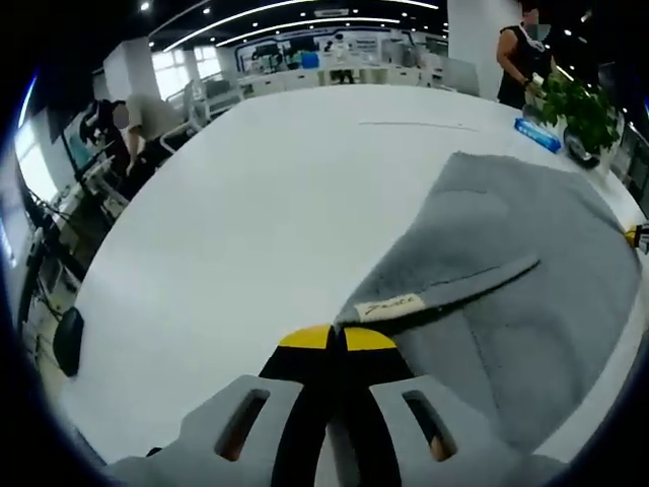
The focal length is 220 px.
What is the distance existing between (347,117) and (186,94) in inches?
61.84

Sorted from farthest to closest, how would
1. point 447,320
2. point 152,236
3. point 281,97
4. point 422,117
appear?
point 281,97
point 422,117
point 152,236
point 447,320

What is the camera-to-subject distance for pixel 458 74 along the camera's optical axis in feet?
4.828

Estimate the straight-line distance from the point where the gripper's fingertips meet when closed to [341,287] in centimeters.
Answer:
2.6

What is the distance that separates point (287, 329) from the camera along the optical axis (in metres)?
0.125

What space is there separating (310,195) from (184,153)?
1.356 feet

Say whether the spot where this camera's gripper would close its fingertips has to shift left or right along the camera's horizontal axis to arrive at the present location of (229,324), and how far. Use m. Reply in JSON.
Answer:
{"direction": "left", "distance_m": 0.069}

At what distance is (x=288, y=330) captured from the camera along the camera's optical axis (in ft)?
0.410

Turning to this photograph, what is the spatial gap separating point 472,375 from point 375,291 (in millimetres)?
85

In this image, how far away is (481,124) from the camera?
39.3cm

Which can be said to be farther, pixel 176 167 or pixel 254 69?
pixel 254 69

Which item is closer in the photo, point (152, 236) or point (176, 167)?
point (152, 236)

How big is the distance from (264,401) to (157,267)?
0.196m

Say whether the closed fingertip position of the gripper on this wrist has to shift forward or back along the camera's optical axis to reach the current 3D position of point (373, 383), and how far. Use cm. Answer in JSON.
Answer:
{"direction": "back", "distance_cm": 6.2}

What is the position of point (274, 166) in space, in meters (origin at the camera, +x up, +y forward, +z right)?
(0.093, 0.269, -0.078)

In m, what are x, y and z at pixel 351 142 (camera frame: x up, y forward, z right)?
(0.141, 0.302, 0.028)

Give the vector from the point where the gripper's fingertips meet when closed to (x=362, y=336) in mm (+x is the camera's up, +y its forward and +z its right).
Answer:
(3, -30, 17)

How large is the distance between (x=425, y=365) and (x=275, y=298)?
0.106 metres

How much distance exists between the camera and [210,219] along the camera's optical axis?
8.18 inches

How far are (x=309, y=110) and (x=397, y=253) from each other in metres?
0.464

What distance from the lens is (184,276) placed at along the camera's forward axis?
15.8cm

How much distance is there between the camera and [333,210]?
198 millimetres

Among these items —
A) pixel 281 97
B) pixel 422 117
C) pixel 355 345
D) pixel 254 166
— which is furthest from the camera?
pixel 281 97

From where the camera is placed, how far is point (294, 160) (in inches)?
10.87

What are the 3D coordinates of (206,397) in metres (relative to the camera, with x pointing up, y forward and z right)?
(-0.102, 0.090, -0.081)

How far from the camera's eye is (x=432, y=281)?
13.1 cm
